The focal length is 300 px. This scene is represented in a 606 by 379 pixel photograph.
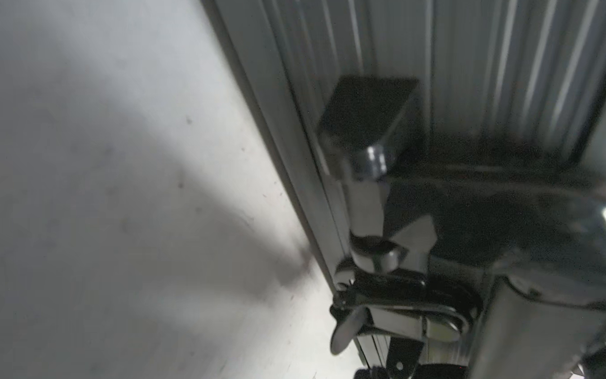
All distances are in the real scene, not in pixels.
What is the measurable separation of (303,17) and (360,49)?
1.2 centimetres

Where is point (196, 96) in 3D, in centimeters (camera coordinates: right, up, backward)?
(-2.1, 1.8, -6.5)

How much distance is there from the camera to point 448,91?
54mm

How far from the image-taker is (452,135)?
0.197 feet

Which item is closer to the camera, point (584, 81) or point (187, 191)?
point (584, 81)

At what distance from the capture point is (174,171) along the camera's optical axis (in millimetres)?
64

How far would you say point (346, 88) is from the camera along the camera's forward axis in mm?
59

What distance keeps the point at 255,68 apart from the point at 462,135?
4.6 centimetres

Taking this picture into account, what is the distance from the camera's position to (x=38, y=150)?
0.05 m

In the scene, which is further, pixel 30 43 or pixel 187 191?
pixel 187 191

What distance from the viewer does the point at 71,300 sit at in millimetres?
54

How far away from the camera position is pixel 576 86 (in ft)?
0.15

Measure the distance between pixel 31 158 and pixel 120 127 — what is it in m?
0.01

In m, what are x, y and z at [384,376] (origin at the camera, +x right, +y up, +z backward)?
(0.023, -0.048, -0.081)

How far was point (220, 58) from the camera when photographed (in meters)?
0.07

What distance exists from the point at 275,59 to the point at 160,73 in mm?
22

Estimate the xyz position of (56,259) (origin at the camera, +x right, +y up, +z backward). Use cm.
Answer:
(-3.7, -1.0, -5.1)

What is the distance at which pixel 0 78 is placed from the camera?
43mm

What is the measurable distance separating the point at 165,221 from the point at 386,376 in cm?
6.7

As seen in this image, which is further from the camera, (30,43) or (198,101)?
(198,101)

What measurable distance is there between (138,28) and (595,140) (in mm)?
82
